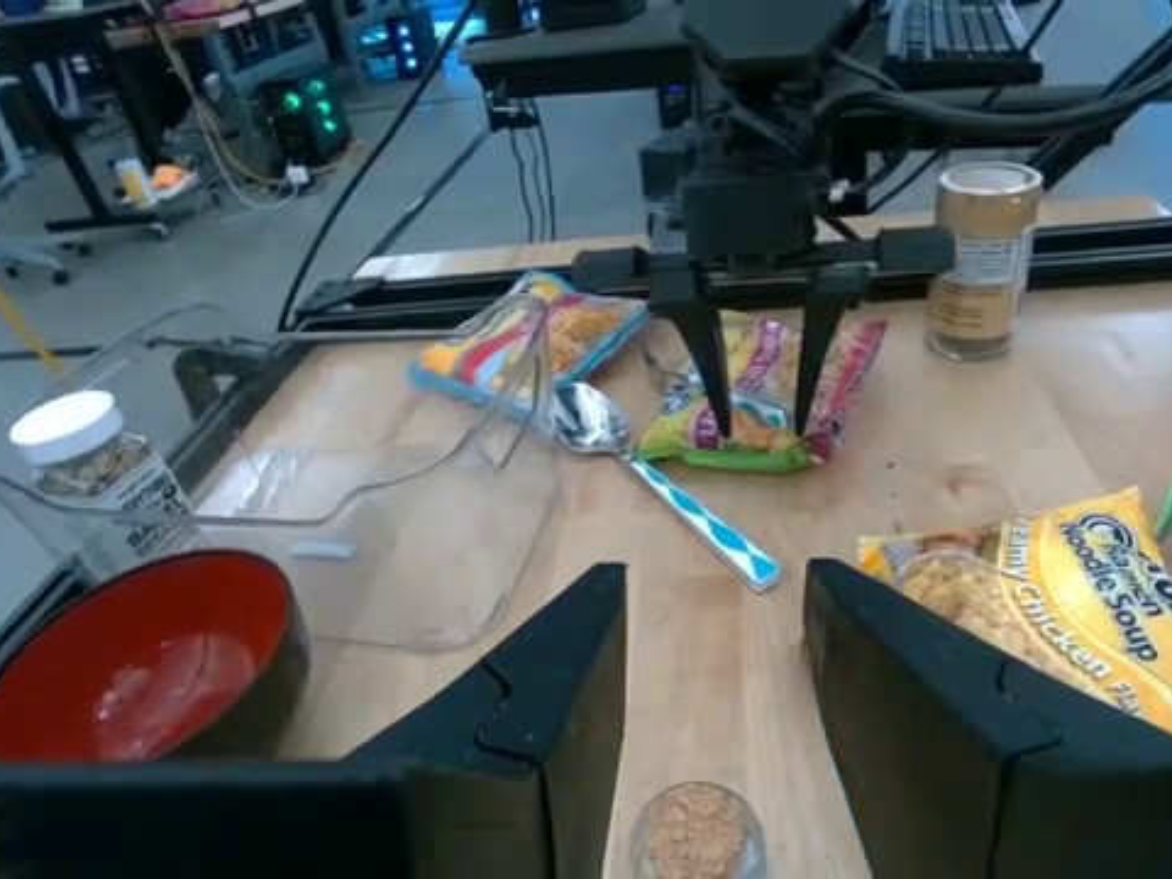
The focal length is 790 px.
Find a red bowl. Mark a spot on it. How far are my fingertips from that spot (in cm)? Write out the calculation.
Where the fingertips would meet: at (709, 585), depth ≈ 11.0 cm
Red bowl: at (159, 672), depth ≈ 32.7 cm
Forward = object depth − fingertip depth = 32.7 − 11.0 = 21.7 cm
Right of the fingertips ≈ -20.9 cm
Down from the fingertips ≈ 7.5 cm
Distance = √(forward² + right² + down²) = √(21.7² + (-20.9)² + 7.5²) = 31.0 cm
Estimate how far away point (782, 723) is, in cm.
31.2
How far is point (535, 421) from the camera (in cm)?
39.2
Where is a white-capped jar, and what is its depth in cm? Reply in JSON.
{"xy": [101, 472], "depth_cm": 36.5}
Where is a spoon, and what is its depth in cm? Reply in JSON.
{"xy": [589, 418], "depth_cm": 47.9}
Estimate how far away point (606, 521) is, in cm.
42.6
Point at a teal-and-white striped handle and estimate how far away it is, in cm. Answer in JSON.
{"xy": [736, 548], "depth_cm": 38.1}
